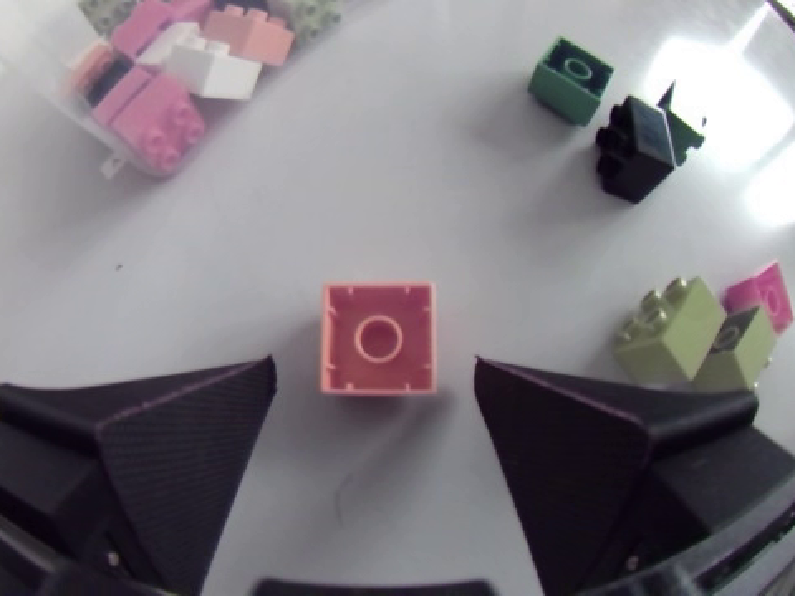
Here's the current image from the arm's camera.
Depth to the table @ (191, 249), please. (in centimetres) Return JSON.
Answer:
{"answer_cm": 13.9}
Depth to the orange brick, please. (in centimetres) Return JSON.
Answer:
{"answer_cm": 10.5}
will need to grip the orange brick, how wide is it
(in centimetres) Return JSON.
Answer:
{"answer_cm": 3.0}
